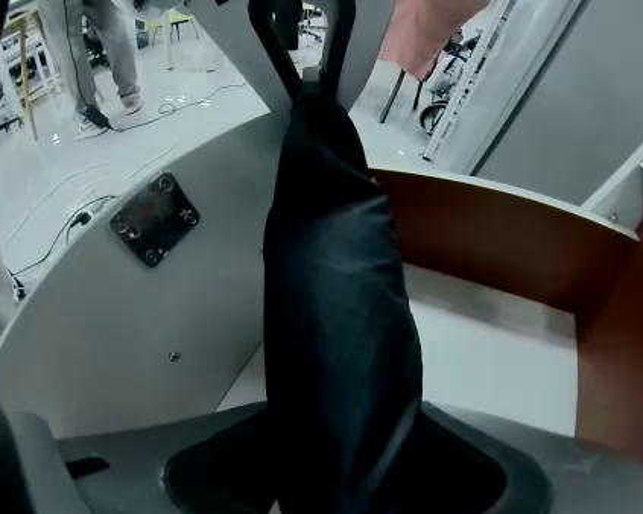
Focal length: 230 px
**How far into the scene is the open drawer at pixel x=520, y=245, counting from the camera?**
Approx. 6.2 in

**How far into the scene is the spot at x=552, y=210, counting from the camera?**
Approx. 4.9 in

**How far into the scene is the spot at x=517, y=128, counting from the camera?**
Approx. 12.9 in

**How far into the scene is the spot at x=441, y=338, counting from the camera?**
Approx. 7.2 in

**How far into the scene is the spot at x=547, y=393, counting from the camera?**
Approx. 4.5 in

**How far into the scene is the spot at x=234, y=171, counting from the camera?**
Approx. 6.3 in

